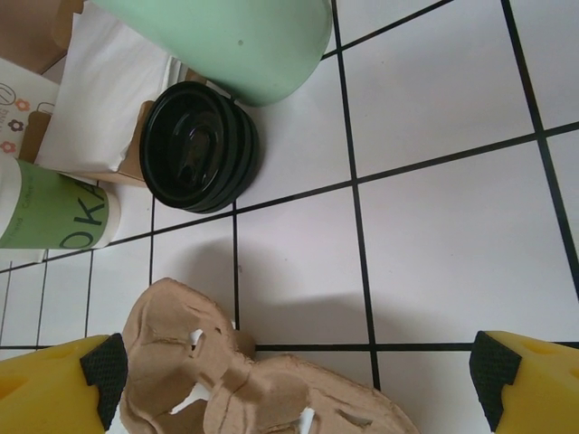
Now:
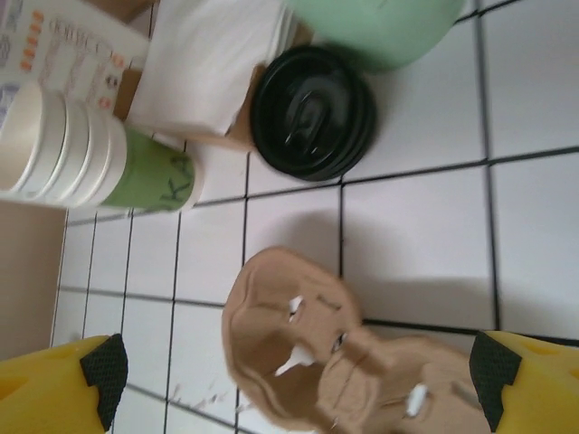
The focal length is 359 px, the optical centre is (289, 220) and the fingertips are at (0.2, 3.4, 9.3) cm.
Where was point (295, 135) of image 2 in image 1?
[184, 168]
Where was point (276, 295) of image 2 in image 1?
[174, 329]
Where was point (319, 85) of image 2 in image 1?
[203, 119]
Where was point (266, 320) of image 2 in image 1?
[165, 357]
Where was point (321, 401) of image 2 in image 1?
out of view
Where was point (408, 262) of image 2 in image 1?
[292, 284]
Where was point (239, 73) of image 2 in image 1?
[134, 111]
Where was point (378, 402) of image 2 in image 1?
[259, 430]
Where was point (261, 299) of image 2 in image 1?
[158, 335]
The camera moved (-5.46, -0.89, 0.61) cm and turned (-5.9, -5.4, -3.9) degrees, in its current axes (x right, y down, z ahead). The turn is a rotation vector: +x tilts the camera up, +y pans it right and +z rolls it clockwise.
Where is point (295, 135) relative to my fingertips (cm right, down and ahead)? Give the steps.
Match in image 1: (184, 168)
Lens distortion: small
With the camera's turn undone = (184, 168) rotated by (5.9, 5.4, 3.9) degrees = (223, 125)
Shift in x = 223 − 295 = -72 px
Pixels from centre = 223 − 289 = -66 px
Depth = (focal length × move right − pixels from centre × move ahead) ÷ shift = (359 × (-5.46) − (-66) × 0.61) ÷ (-72) = (-1960.14 − (-40.26)) ÷ (-72) = -1919.88 ÷ (-72) = 26.7 cm
Right of the camera = (x − centre x) × depth ÷ focal length = (295 − 289) × 26.7 ÷ 359 = 0.4 cm
Down from the camera = (y − centre y) × depth ÷ focal length = (135 − 220) × 26.7 ÷ 359 = -6.3 cm
Offset = (right, down, depth) − fingertips = (0.4, -6.3, 26.7) − (0.2, 3.4, 9.3) = (0.2, -9.7, 17.4) cm
Is that point where the fingertips would close? no
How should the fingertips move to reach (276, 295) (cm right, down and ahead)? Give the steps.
Match in image 1: (174, 329)
Lens distortion: small
With the camera's turn undone = (174, 329) rotated by (5.9, 5.4, 3.9) degrees = (207, 281)
Shift in x = 207 − 276 = -69 px
Pixels from centre = 207 − 289 = -82 px
Depth = (focal length × move right − pixels from centre × move ahead) ÷ shift = (359 × (-5.46) − (-82) × 0.61) ÷ (-69) = (-1960.14 − (-50.02)) ÷ (-69) = -1910.12 ÷ (-69) = 27.7 cm
Right of the camera = (x − centre x) × depth ÷ focal length = (276 − 289) × 27.7 ÷ 359 = -1.0 cm
Down from the camera = (y − centre y) × depth ÷ focal length = (295 − 220) × 27.7 ÷ 359 = 5.8 cm
Offset = (right, down, depth) − fingertips = (-1.0, 5.8, 27.7) − (0.2, 3.4, 9.3) = (-1.2, 2.4, 18.4) cm
Is that point where the fingertips would close? no
